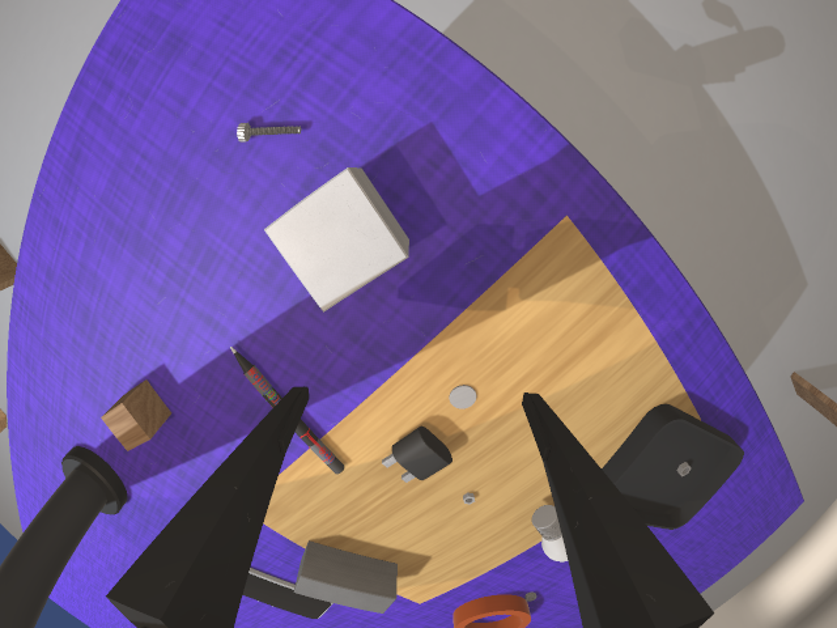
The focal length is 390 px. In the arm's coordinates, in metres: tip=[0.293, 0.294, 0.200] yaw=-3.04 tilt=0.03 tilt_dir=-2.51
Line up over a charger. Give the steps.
Charger: pixel (419, 454)
Where the gripper would land: (413, 311)
Error right in the image ≈ 0.006 m
Error up in the image ≈ -0.102 m
Image right, in the arm's axes = (cos(yaw), sin(yaw)) = (cos(-3.04), sin(-3.04)) = (-0.995, -0.101)
Image up, in the arm's axes = (-sin(yaw), cos(yaw)) = (0.101, -0.995)
Move = error right × image right + error up × image up = 0.006 × (-0.995, -0.101) + (-0.102) × (0.101, -0.995) = (-0.016, 0.101) m
Target = tip + move = (0.293, 0.294) + (-0.016, 0.101) = (0.277, 0.395) m
Length of the move = √((-0.016)² + 0.101²) = 0.102 m
Lined up before moving (within 0.02 m)? 0.102 ≥ 0.02, so no
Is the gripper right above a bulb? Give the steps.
Bulb: pixel (549, 533)
Where the gripper would land: (413, 311)
Error right in the image ≈ 0.124 m
Error up in the image ≈ -0.194 m
Image right, in the arm's axes = (cos(yaw), sin(yaw)) = (cos(-3.04), sin(-3.04)) = (-0.995, -0.101)
Image up, in the arm's axes = (-sin(yaw), cos(yaw)) = (0.101, -0.995)
Move = error right × image right + error up × image up = 0.124 × (-0.995, -0.101) + (-0.194) × (0.101, -0.995) = (-0.143, 0.181) m
Target = tip + move = (0.293, 0.294) + (-0.143, 0.181) = (0.150, 0.475) m
Length of the move = √((-0.143)² + 0.181²) = 0.231 m
Lined up (within 0.02 m)? 0.231 ≥ 0.02, so no
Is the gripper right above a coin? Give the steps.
Coin: pixel (462, 397)
Where the gripper would land: (413, 311)
Error right in the image ≈ 0.037 m
Error up in the image ≈ -0.064 m
Image right, in the arm's axes = (cos(yaw), sin(yaw)) = (cos(-3.04), sin(-3.04)) = (-0.995, -0.101)
Image up, in the arm's axes = (-sin(yaw), cos(yaw)) = (0.101, -0.995)
Move = error right × image right + error up × image up = 0.037 × (-0.995, -0.101) + (-0.064) × (0.101, -0.995) = (-0.043, 0.060) m
Target = tip + move = (0.293, 0.294) + (-0.043, 0.060) = (0.250, 0.354) m
Length of the move = √((-0.043)² + 0.060²) = 0.074 m
Lined up (within 0.02 m)? 0.074 ≥ 0.02, so no
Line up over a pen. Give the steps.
Pen: pixel (302, 428)
Where the gripper would land: (413, 311)
Error right in the image ≈ -0.081 m
Error up in the image ≈ -0.092 m
Image right, in the arm's axes = (cos(yaw), sin(yaw)) = (cos(-3.04), sin(-3.04)) = (-0.995, -0.101)
Image up, in the arm's axes = (-sin(yaw), cos(yaw)) = (0.101, -0.995)
Move = error right × image right + error up × image up = -0.081 × (-0.995, -0.101) + (-0.092) × (0.101, -0.995) = (0.071, 0.100) m
Target = tip + move = (0.293, 0.294) + (0.071, 0.100) = (0.364, 0.394) m
Length of the move = √(0.071² + 0.100²) = 0.123 m
Lined up before moving (within 0.02 m)? 0.123 ≥ 0.02, so no
